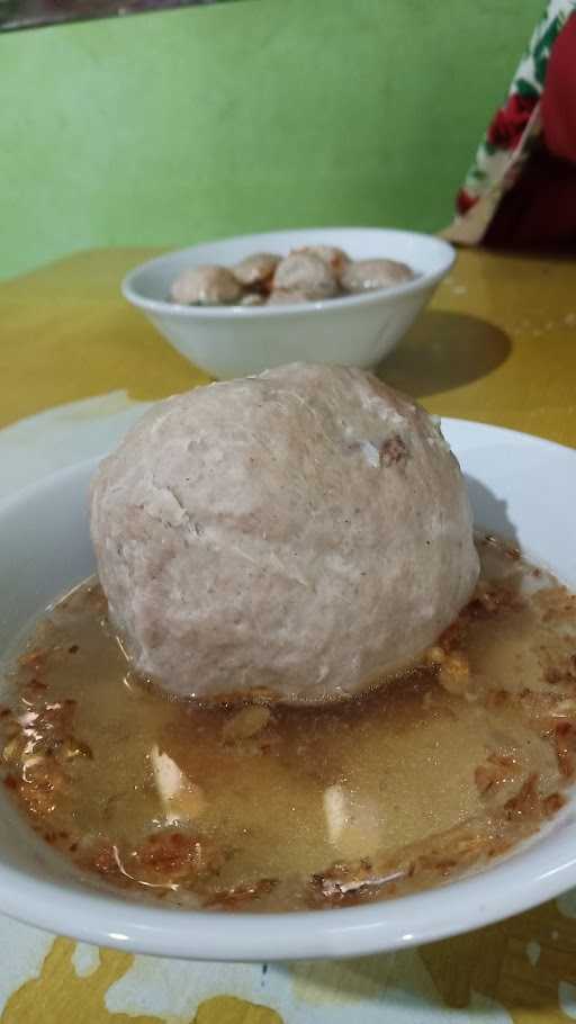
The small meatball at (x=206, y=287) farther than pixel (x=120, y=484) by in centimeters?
26.6 cm.
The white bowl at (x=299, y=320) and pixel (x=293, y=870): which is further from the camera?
The white bowl at (x=299, y=320).
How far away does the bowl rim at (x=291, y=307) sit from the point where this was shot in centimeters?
63.7 cm.
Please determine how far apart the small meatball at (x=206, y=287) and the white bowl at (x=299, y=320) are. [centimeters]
10.9 cm.
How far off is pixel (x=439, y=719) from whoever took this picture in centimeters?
46.5 cm.
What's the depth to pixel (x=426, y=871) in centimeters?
42.0 cm.
